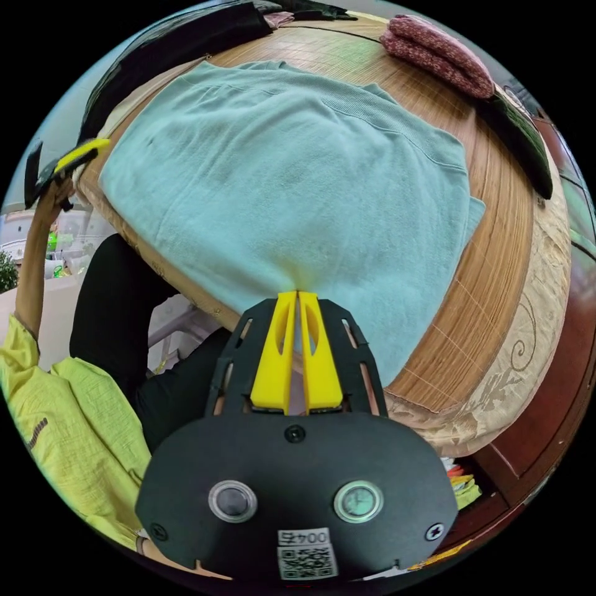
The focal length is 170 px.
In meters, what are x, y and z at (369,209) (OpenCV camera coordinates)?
(0.055, -0.071, 0.112)

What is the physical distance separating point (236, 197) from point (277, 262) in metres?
0.066

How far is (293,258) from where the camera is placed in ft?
0.414

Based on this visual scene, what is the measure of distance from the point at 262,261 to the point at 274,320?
0.181 feet

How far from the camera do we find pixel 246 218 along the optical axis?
12.2 centimetres

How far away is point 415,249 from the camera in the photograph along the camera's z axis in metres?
0.117

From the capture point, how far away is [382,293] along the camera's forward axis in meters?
0.128

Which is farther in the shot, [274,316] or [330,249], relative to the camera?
[330,249]

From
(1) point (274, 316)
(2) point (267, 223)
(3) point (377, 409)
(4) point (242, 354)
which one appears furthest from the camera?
(2) point (267, 223)

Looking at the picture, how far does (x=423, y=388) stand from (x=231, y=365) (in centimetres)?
20.6

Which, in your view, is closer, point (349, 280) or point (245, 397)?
point (245, 397)

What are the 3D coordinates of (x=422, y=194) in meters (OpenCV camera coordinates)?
(0.104, -0.090, 0.103)

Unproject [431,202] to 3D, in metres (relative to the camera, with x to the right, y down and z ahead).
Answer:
(0.113, -0.086, 0.104)

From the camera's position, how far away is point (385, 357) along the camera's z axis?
141 millimetres

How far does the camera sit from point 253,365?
0.072 metres

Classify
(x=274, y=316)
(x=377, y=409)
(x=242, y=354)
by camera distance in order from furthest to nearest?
(x=274, y=316)
(x=242, y=354)
(x=377, y=409)

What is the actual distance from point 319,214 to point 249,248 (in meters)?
0.059

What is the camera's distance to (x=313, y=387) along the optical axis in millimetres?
65

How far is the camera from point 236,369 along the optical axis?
70mm

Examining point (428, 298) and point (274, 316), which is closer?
point (274, 316)

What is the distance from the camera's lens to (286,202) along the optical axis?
0.116 m

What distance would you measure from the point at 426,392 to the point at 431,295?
120 millimetres
